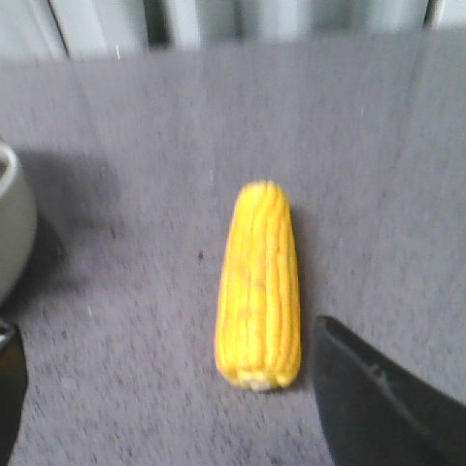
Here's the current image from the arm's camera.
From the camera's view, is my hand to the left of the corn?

Yes

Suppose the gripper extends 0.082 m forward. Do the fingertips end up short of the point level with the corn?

Yes

